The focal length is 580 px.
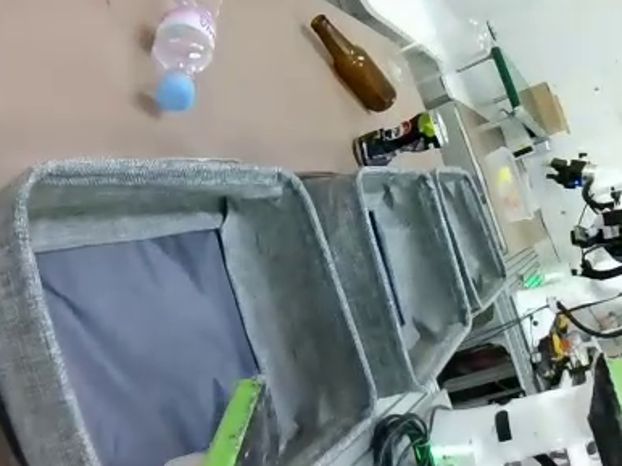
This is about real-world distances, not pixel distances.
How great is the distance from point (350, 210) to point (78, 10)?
295mm

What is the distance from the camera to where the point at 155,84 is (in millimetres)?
501

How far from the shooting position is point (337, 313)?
48.8 centimetres

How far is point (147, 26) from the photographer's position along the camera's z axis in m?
0.512

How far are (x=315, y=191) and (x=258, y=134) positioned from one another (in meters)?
0.120

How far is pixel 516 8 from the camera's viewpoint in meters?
3.150

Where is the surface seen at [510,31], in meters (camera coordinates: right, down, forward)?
(1.171, -1.195, 3.182)

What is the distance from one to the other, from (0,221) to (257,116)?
407 mm

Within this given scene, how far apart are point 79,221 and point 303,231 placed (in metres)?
0.197

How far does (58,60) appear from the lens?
40.6 cm

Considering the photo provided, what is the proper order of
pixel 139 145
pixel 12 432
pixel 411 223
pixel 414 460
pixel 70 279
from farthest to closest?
1. pixel 414 460
2. pixel 411 223
3. pixel 139 145
4. pixel 70 279
5. pixel 12 432

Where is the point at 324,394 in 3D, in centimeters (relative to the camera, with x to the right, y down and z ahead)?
(1.1, 14.0, 49.5)

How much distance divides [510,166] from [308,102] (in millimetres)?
1655

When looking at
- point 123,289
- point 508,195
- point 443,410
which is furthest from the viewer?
point 508,195

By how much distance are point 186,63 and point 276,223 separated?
0.168m

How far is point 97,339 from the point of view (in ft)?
1.177

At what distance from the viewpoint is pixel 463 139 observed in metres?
2.024

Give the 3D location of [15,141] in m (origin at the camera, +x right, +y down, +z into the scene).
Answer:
(-0.199, -0.061, 0.355)

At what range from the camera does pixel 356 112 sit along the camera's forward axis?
0.893 m

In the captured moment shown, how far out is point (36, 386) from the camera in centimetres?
24.6

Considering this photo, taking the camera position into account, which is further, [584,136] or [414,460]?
[584,136]

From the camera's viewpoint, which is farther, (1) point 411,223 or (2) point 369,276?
(1) point 411,223

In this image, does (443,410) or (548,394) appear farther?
(443,410)
